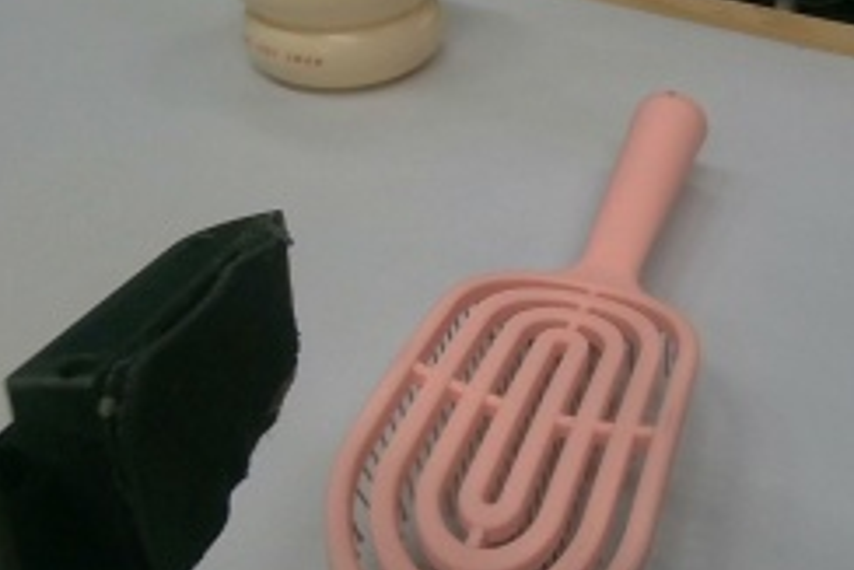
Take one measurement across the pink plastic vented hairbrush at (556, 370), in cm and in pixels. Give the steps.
Physical span ≈ 6.9 cm
Opposite edges: (413, 333), (684, 404)
Span in the image = √((684 − 413)² + (404 − 333)²) = 280 px
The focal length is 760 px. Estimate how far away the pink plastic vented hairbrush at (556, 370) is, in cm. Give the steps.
Distance from the camera = focal length × physical span ÷ span in the image = 760 × 6.9 ÷ 280 = 18.7 cm
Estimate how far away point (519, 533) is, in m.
0.163
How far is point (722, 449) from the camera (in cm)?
21.6
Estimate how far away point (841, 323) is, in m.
0.257
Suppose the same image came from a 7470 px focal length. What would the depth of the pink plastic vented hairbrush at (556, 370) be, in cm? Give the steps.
Distance from the camera = focal length × physical span ÷ span in the image = 7470 × 6.9 ÷ 280 = 184.1 cm
